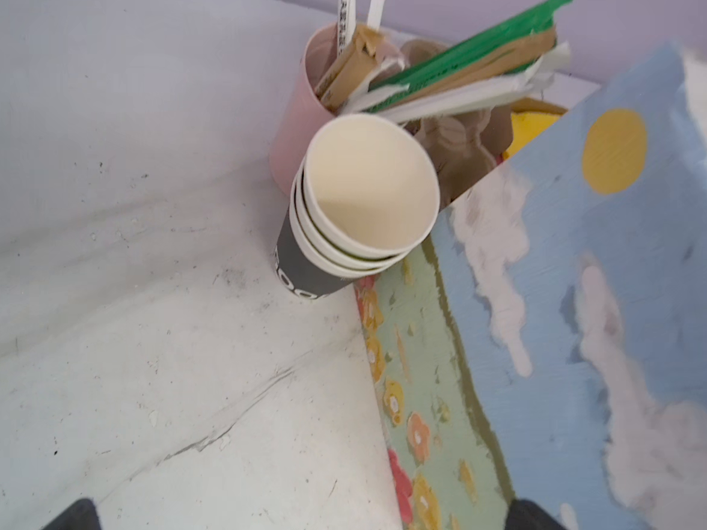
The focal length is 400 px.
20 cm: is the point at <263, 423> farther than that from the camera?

yep

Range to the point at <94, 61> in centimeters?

about 35.5 cm

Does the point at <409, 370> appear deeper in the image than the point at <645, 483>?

yep

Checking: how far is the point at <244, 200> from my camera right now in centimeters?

about 37.0 cm

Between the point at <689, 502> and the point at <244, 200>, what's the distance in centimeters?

about 33.7 cm

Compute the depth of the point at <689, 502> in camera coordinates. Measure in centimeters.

about 15.0 cm

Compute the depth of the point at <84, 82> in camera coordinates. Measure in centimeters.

about 34.4 cm

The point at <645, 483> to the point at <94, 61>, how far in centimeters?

about 46.7 cm

